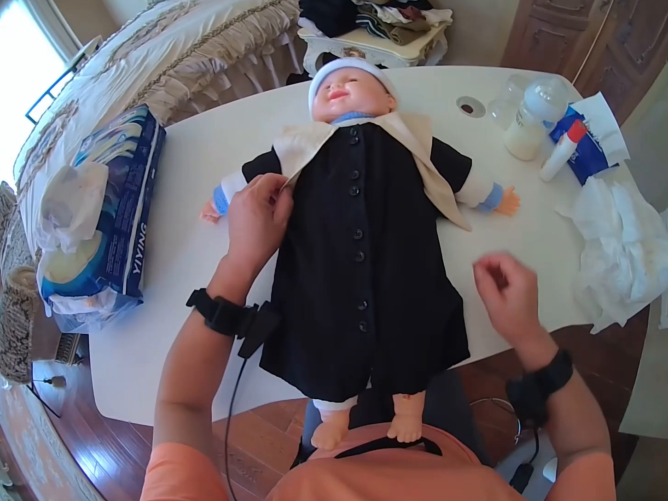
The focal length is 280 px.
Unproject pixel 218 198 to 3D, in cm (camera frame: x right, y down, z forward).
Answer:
(-16.6, -7.5, 37.7)

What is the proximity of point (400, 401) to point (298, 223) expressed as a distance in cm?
23.0

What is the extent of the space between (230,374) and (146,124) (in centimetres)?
46.2

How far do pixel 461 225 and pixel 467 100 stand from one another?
0.914 feet

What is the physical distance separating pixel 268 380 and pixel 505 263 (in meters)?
0.30

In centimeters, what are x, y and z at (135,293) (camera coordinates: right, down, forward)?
(-29.8, 6.3, 34.6)

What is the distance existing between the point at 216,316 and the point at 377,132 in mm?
268

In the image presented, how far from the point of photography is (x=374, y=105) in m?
0.33

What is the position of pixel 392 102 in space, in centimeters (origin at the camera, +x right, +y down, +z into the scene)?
(8.2, -21.1, 35.7)

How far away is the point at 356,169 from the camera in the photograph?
0.29 meters

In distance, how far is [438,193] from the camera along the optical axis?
1.095 feet

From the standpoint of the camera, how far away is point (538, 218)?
347 millimetres

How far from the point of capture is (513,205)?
342 mm

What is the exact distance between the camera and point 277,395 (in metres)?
0.31

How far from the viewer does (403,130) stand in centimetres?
30.9

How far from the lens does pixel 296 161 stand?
337mm

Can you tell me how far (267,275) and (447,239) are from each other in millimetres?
242

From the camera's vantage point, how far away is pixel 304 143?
0.32 meters
